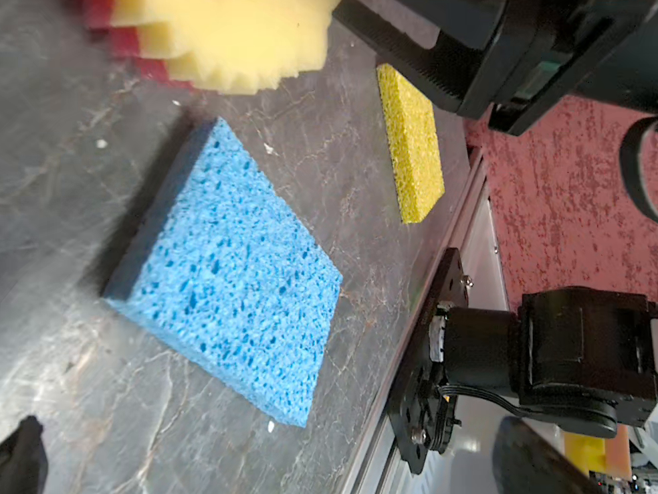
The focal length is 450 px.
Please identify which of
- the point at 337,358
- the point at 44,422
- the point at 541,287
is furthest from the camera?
the point at 541,287

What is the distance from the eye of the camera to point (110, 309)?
0.147 meters

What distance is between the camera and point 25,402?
123 millimetres

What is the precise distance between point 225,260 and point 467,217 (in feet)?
1.427

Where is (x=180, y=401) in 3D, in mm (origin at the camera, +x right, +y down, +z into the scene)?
(-58, 54, 175)

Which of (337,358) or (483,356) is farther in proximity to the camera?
(483,356)

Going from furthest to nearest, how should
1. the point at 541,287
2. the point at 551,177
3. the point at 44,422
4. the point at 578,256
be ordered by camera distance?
the point at 541,287 > the point at 578,256 > the point at 551,177 > the point at 44,422

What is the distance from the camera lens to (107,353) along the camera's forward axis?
146mm

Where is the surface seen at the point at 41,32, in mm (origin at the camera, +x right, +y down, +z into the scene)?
(-87, -61, 121)

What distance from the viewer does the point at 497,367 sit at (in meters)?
0.369

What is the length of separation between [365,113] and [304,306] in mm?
157

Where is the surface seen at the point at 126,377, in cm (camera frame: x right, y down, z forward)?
(-7.0, 4.1, 15.3)

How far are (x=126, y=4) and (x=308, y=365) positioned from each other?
17.0cm

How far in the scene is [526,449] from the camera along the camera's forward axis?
0.309 ft

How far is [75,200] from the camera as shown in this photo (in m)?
0.133

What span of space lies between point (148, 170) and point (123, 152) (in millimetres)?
13

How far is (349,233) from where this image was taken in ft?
0.981

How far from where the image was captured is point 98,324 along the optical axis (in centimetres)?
14.2

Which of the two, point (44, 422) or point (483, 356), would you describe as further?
point (483, 356)

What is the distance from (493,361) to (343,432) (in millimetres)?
141

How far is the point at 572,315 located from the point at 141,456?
297 millimetres

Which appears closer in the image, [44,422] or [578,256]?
[44,422]

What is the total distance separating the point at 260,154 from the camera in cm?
21.7
